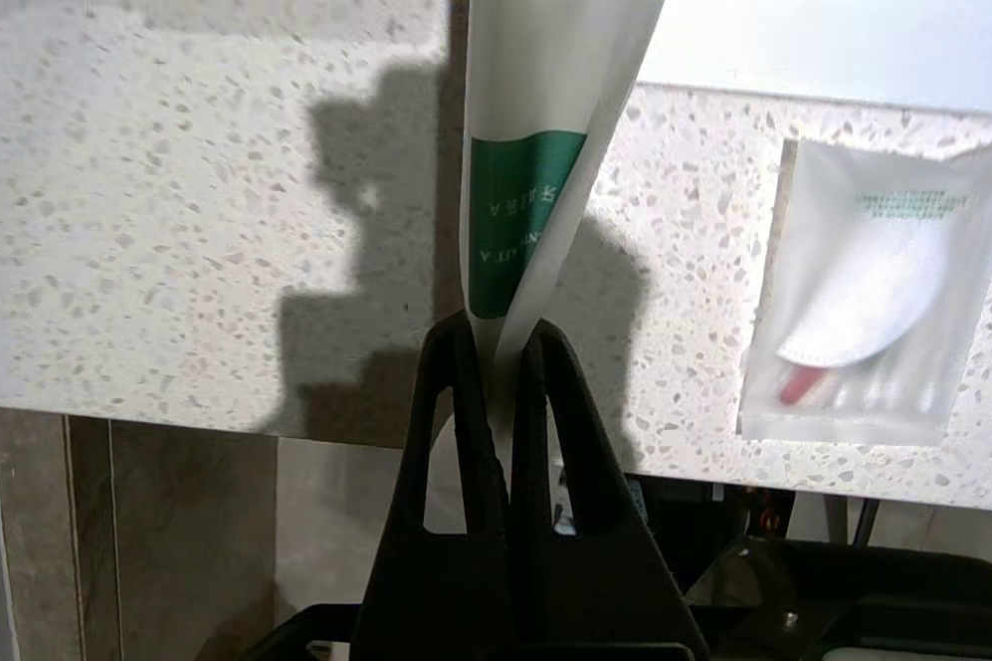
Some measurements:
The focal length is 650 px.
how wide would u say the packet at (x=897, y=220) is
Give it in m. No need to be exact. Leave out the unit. 0.07
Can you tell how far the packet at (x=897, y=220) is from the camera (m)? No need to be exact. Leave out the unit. 0.19
